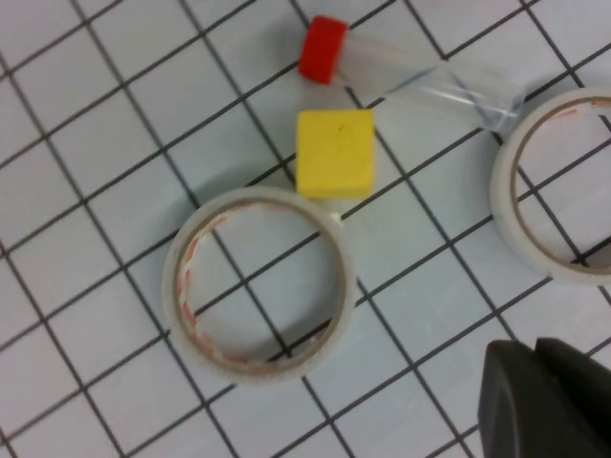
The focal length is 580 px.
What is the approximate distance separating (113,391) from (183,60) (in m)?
0.180

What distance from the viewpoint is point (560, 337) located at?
0.288m

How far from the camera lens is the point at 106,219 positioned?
0.311 meters

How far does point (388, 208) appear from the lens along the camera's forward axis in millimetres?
301

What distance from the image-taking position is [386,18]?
315 millimetres

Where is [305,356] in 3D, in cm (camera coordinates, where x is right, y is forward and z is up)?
(-0.1, 28.3, -5.9)

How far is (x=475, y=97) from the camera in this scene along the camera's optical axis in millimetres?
306

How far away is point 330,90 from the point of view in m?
0.311

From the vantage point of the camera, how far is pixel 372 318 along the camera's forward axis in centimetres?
29.5

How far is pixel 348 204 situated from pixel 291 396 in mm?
102

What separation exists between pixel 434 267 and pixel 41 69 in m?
0.238

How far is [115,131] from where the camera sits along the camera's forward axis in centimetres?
31.6

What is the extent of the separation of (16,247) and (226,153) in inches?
4.83

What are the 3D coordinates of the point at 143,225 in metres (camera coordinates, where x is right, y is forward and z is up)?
(-0.087, 0.309, 0.005)

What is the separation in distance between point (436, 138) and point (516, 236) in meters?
0.065

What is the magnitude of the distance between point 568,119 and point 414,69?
82 millimetres

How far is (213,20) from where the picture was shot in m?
0.320

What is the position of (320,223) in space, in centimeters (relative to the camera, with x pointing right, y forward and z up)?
(0.6, 28.5, 0.5)
